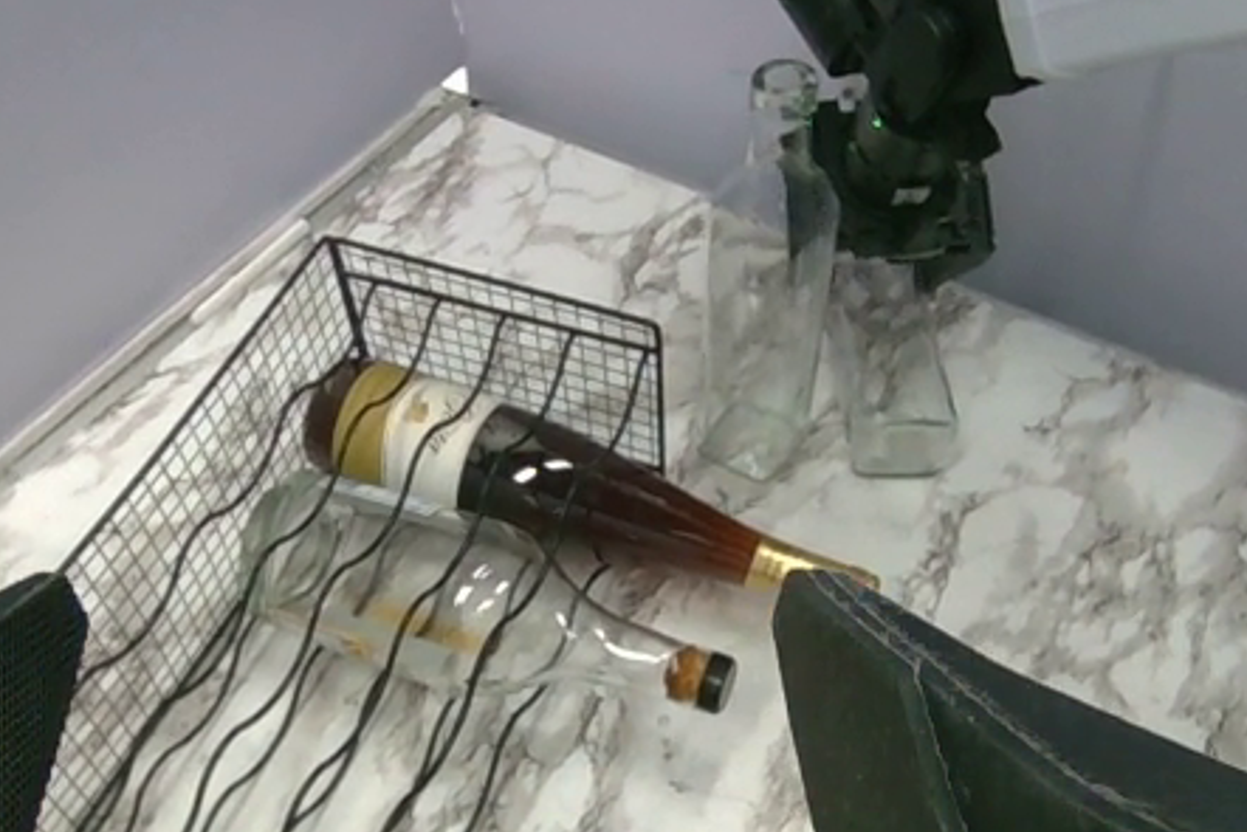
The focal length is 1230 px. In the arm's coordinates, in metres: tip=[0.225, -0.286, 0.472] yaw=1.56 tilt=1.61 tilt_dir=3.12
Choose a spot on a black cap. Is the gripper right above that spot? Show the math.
Black cap: at (718, 675)
Spot straight below the gripper: below the picture
Offset right in the picture ≈ 0.082 m
Offset up in the picture ≈ 0.215 m
Picture right, in the arm's axes = (cos(yaw), sin(yaw)) = (cos(1.56), sin(1.56)) = (0.011, 1.000)
Picture up, in the arm's axes = (-sin(yaw), cos(yaw)) = (-1.000, 0.011)
Move = offset right · picture right + offset up · picture up = 0.082 · (0.011, 1.000) + 0.215 · (-1.000, 0.011) = (-0.214, 0.084) m
Goal = tip + move = (0.225, -0.286) + (-0.214, 0.084) = (0.011, -0.202) m
Distance to move = √((-0.214)² + 0.084²) = 0.230 m
Lined up (within 0.02 m)? 0.230 ≥ 0.02, so no
